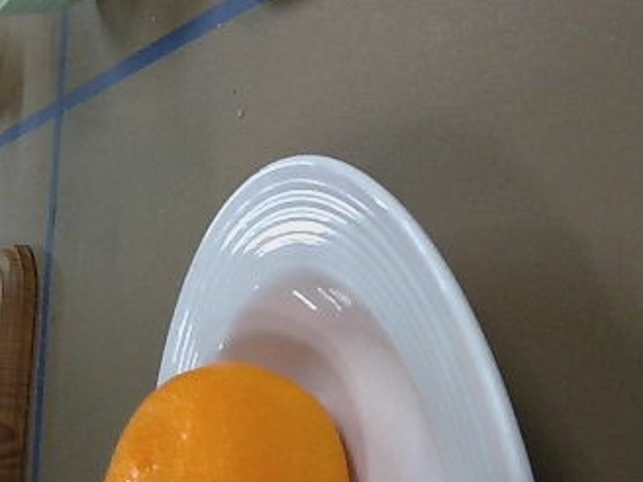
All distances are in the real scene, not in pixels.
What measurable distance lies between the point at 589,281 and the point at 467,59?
0.242ft

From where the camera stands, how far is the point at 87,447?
0.45m

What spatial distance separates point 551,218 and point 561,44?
44 millimetres

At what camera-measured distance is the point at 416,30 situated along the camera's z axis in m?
0.27

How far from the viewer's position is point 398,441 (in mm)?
226

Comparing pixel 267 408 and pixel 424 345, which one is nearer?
pixel 424 345

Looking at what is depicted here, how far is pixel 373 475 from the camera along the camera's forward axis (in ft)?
0.78

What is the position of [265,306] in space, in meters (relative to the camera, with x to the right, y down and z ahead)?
(-0.016, 0.019, 0.267)

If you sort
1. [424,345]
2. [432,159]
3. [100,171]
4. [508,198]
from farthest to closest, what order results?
1. [100,171]
2. [432,159]
3. [508,198]
4. [424,345]

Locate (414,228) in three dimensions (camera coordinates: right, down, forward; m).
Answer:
(0.019, -0.003, 0.185)

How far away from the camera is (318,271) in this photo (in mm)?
238

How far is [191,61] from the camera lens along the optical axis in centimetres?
38.9

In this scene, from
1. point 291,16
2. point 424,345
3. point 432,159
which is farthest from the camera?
point 291,16

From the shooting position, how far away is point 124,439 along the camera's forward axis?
9.85 inches

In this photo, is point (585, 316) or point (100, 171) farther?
point (100, 171)

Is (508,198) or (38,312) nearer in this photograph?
(508,198)

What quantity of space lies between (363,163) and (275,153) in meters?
0.05

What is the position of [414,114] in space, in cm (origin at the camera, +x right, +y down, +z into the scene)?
(2.8, -3.8, 26.8)

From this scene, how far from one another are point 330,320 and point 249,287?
0.116 feet

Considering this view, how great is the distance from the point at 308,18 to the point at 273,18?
25 mm

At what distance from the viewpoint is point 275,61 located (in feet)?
1.09

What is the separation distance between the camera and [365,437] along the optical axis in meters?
0.24

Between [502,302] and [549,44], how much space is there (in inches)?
2.64
